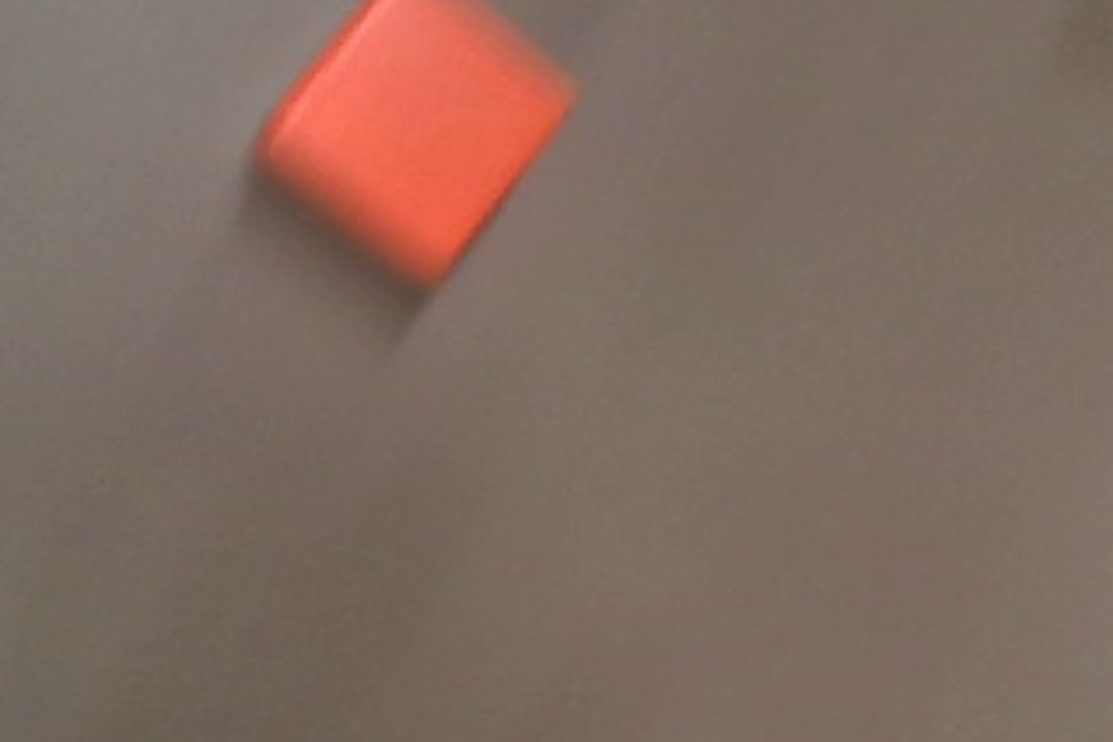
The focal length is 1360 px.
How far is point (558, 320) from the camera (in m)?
0.373
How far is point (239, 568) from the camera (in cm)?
35.1
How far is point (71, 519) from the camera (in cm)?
33.5
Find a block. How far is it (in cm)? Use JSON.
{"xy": [425, 110], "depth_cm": 30.8}
